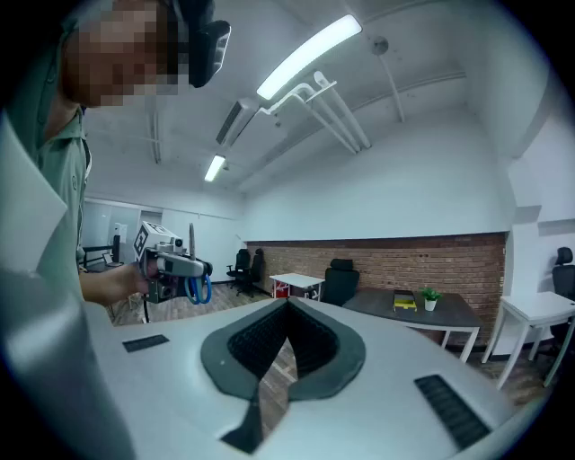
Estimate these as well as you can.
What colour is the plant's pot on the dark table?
The pot is white.
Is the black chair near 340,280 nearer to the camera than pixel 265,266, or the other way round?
the black chair near 340,280
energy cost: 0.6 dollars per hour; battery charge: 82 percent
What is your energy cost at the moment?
The energy cost is 0.6 dollars per hour.
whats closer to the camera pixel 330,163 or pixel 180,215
pixel 330,163
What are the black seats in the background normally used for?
They are normally used for sitting on, such as when working at a desk.
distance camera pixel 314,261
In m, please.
around 2.33 metres
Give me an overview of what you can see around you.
You are in an office-like room with white upper walls, a strip of brick along the lower wall and bright ceiling lights. Several tables and chairs stand in the background, and a small potted plant sits on one of the tables. On the left, a person in a green shirt is holding a device with a black and white marker on it.
